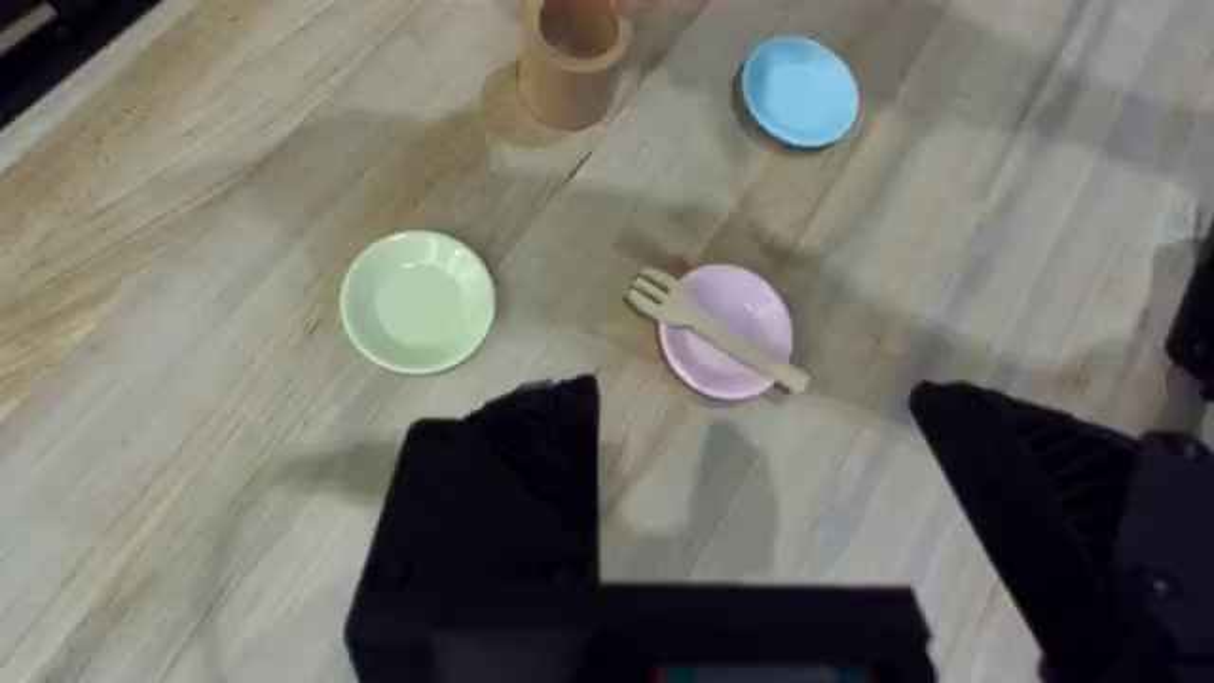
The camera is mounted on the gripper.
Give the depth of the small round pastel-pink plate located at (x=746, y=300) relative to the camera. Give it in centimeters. Approx. 40.3 cm
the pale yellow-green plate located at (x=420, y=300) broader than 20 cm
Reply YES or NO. NO
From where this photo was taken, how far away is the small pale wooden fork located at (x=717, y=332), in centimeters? Approx. 38.5 cm
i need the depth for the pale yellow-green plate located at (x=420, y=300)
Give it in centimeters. Approx. 37.2 cm
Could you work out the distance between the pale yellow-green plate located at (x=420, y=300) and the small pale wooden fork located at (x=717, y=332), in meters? Approx. 0.164 m
